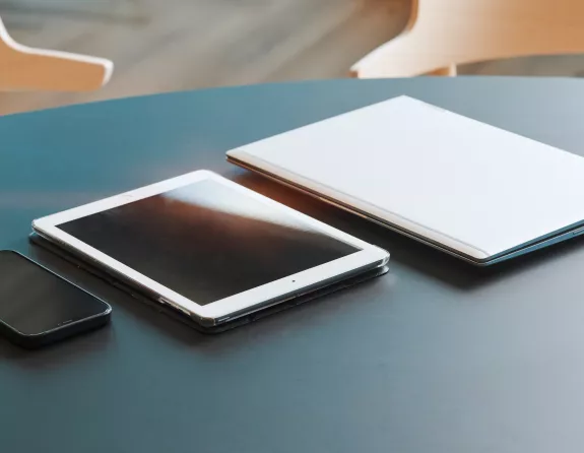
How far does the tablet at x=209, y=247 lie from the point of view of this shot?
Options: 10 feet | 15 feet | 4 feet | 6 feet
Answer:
4 feet
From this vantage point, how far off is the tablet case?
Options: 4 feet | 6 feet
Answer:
4 feet
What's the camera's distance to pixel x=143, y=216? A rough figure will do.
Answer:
4 feet
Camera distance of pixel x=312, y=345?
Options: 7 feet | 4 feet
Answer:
4 feet
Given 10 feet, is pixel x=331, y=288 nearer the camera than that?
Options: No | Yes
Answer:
Yes
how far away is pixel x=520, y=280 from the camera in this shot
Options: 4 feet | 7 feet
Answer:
4 feet
